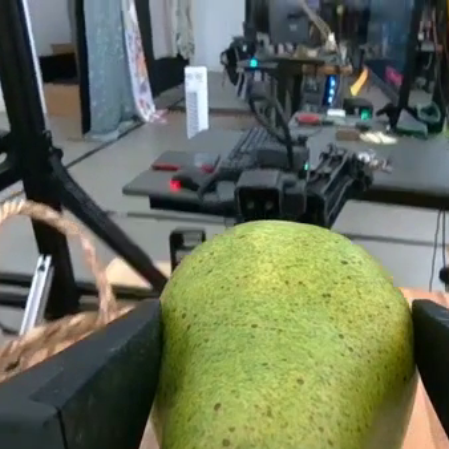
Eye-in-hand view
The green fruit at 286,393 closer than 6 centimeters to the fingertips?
Yep.
